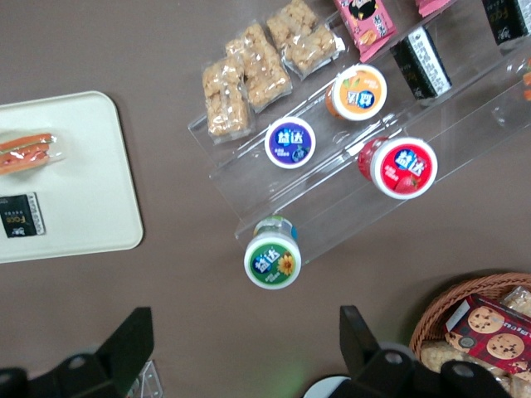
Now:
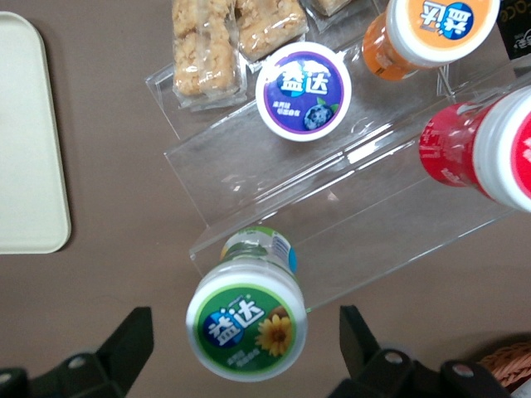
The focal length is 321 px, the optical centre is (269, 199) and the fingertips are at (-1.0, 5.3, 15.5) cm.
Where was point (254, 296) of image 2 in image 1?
[274, 247]
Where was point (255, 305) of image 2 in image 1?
[276, 251]
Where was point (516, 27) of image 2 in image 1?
[413, 85]
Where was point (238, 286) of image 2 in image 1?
[267, 243]
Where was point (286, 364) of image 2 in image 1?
[293, 278]
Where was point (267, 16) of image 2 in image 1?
[265, 81]
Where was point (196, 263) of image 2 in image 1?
[239, 240]
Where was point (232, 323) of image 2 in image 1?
[266, 261]
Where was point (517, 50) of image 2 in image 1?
[416, 97]
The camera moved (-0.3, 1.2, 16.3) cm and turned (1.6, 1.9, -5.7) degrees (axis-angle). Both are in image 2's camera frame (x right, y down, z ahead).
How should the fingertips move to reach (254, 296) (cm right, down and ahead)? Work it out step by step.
Same point in image 1: (274, 247)
Lens distortion: small
With the camera's turn undone = (274, 247) rotated by (-1.6, -1.9, 5.7) degrees = (258, 256)
Disparity in y = 256 - 296 = -40 px
Pixels from centre = 256 - 199 = 57 px
Depth = (focal length · move down - pixels from centre · move ahead) / disparity = (321 · 1.2 - 57 · 16.3) / (-40) = (385.2 - 929.1) / (-40) = -543.9 / (-40) = 13.6 cm
Right of the camera = (x - centre x) · depth / focal length = (254 - 269) · 13.6 / 321 = -0.6 cm
Down from the camera = (y - centre y) · depth / focal length = (296 - 199) · 13.6 / 321 = 4.1 cm
From the fingertips = (right, down, depth) - fingertips = (-0.6, 4.1, 13.6) - (-1.0, 5.3, 15.5) = (0.4, -1.2, -1.9) cm
Would closing now pinch that exact spot? maybe
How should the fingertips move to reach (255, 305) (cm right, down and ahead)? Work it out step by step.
Same point in image 1: (276, 251)
Lens distortion: small
With the camera's turn undone = (276, 251) rotated by (-1.6, -1.9, 5.7) degrees = (260, 260)
Disparity in y = 260 - 305 = -45 px
Pixels from centre = 260 - 199 = 61 px
Depth = (focal length · move down - pixels from centre · move ahead) / disparity = (321 · 1.2 - 61 · 16.3) / (-45) = (385.2 - 994.3) / (-45) = -609.1 / (-45) = 13.5 cm
Right of the camera = (x - centre x) · depth / focal length = (255 - 269) · 13.5 / 321 = -0.6 cm
Down from the camera = (y - centre y) · depth / focal length = (305 - 199) · 13.5 / 321 = 4.5 cm
From the fingertips = (right, down, depth) - fingertips = (-0.6, 4.5, 13.5) - (-1.0, 5.3, 15.5) = (0.4, -0.8, -2.0) cm
Would closing now pinch that exact spot? maybe
